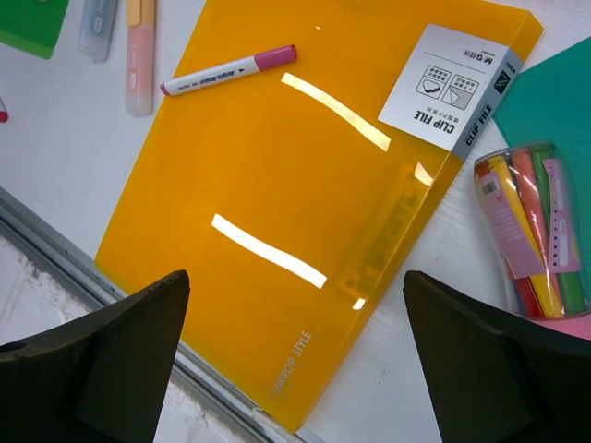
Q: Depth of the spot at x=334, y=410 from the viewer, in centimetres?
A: 26.1
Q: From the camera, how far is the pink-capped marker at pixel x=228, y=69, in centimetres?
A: 28.0
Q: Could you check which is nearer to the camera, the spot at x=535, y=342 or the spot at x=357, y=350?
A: spot at x=535, y=342
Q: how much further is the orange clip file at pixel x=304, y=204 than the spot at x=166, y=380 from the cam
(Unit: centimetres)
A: 14.2
